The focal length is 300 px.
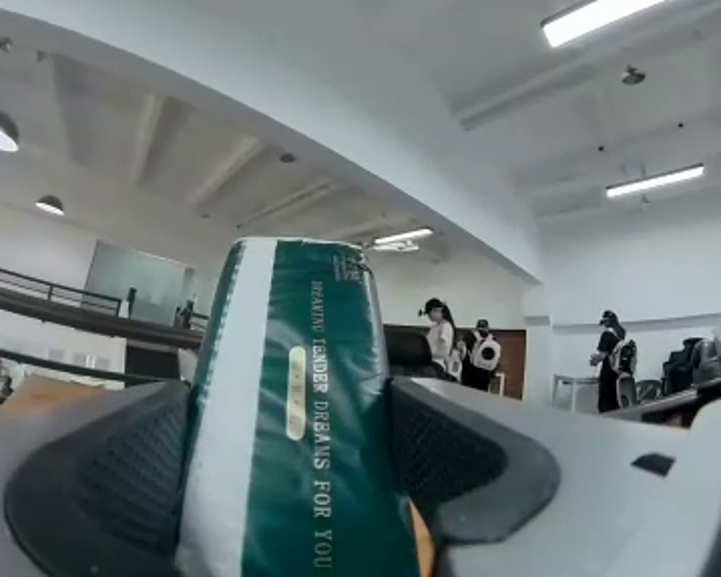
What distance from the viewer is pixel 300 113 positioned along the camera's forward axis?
5.061ft

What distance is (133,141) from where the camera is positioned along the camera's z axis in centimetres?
366.4

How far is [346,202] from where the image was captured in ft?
17.088

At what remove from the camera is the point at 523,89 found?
2.515 m

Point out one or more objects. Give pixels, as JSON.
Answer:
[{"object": "packet", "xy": [302, 453]}]

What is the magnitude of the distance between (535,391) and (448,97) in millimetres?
4301

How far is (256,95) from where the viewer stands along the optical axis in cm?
133.2

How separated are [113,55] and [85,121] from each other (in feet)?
13.125

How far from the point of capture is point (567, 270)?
4483mm

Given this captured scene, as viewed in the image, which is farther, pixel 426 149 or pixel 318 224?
pixel 318 224

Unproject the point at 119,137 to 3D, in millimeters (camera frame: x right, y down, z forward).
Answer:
(-3828, -2376, 3502)

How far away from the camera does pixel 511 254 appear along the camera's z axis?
369.4 centimetres

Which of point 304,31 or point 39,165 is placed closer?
point 304,31

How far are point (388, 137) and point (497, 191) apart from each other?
6.841ft

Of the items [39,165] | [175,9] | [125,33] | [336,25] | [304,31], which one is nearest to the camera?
[125,33]

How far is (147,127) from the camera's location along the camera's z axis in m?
3.337

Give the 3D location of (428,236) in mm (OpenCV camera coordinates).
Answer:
(1208, -890, 5334)

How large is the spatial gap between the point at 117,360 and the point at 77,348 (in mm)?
1222
